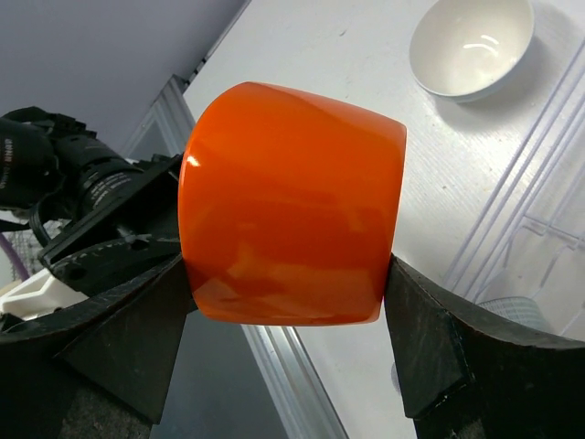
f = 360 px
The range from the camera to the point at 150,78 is 75.4 centimetres.
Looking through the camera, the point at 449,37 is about 40.6 centimetres away.
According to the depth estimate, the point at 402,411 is 42.2 centimetres from the camera.
